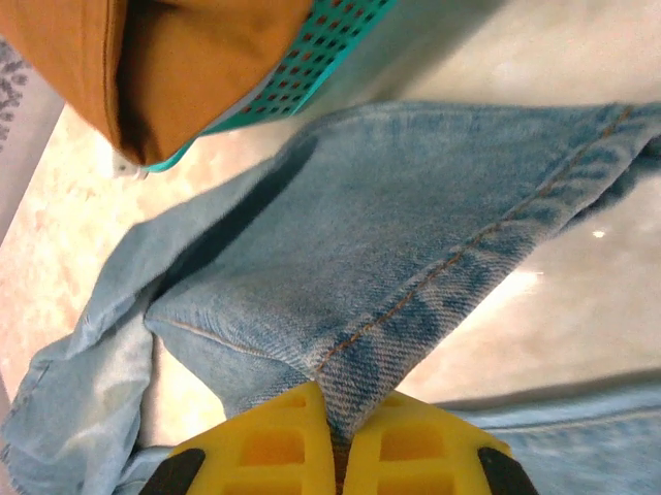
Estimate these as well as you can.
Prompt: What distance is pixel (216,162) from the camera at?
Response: It's roughly 33.6 cm from the lens.

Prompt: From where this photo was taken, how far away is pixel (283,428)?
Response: It's roughly 7.1 cm from the lens.

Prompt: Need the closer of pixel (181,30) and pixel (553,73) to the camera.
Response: I'd say pixel (181,30).

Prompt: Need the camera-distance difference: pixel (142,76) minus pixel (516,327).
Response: -6.0 cm, approximately.

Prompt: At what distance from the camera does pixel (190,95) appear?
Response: Roughly 15.3 cm.

